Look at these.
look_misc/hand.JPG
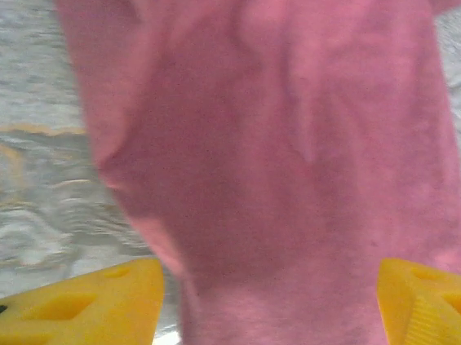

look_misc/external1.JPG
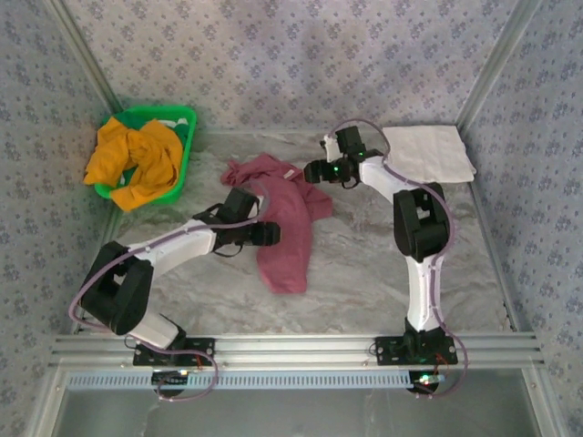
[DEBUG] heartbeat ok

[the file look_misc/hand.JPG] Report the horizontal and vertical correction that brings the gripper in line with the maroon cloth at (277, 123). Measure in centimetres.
right 0.4 centimetres, up 1.8 centimetres
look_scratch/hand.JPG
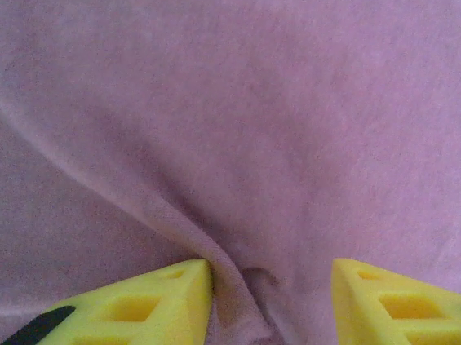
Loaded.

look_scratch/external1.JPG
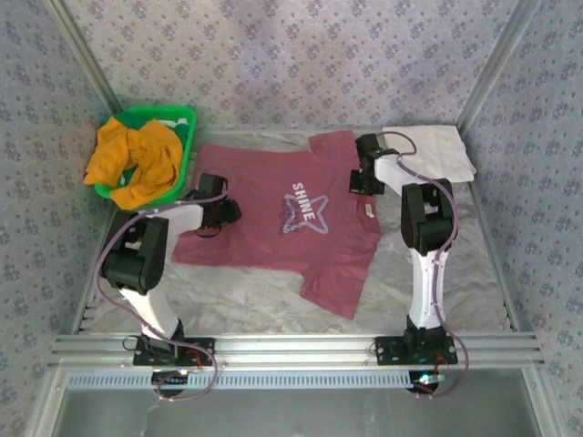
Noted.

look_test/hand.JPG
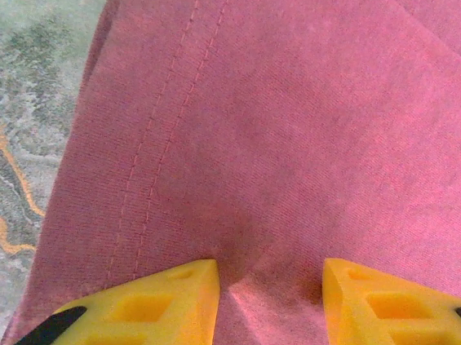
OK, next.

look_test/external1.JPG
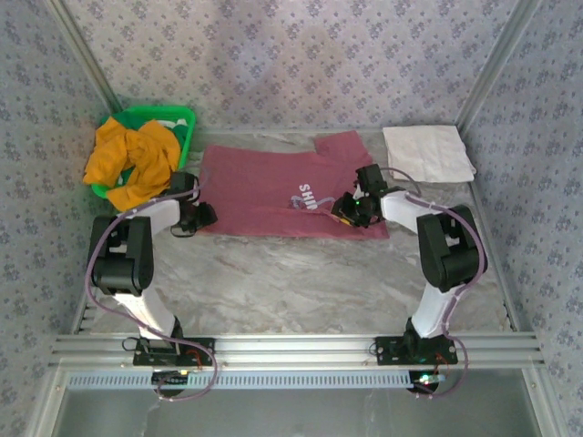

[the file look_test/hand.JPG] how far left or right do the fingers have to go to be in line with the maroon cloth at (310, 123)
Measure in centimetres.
right 1.2 centimetres
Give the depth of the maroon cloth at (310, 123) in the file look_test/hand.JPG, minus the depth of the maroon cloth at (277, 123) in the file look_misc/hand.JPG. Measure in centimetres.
-6.4 centimetres
